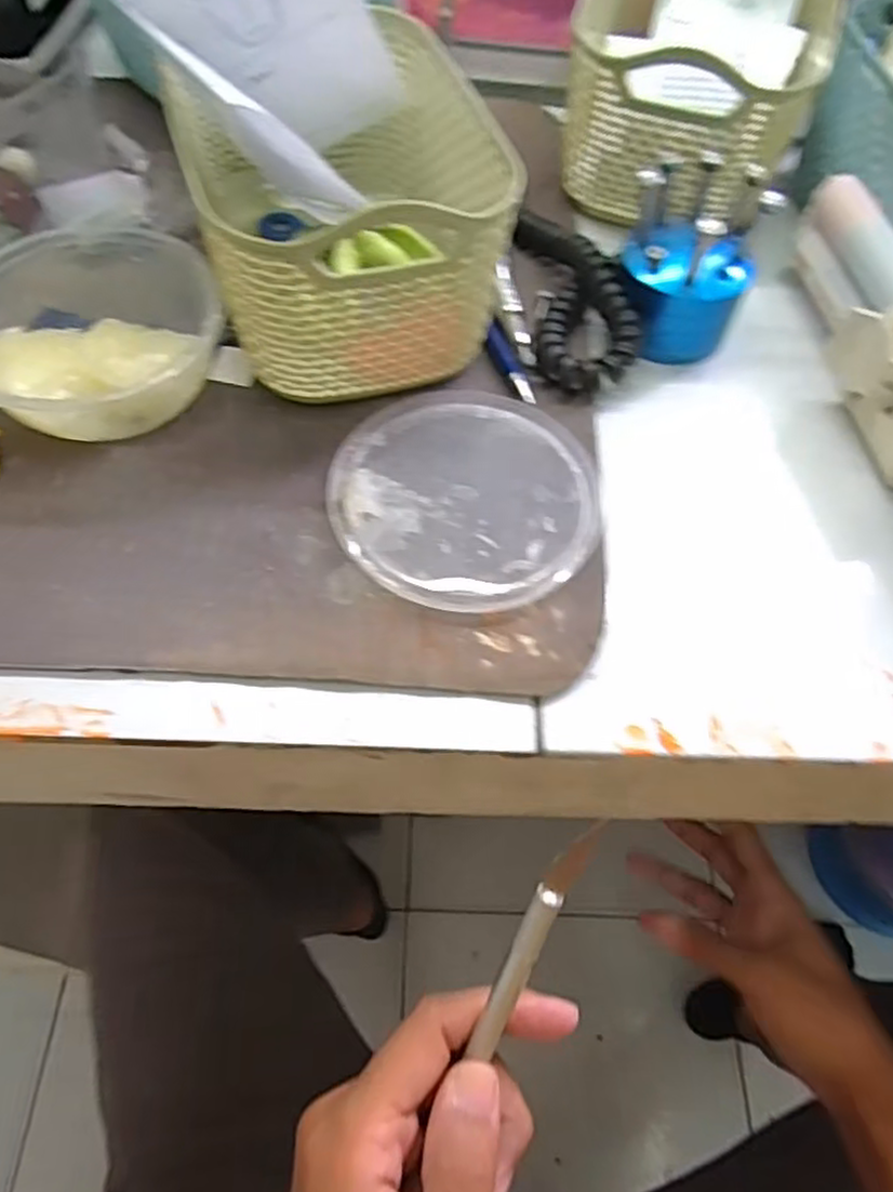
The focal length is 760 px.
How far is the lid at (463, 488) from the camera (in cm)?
30.1
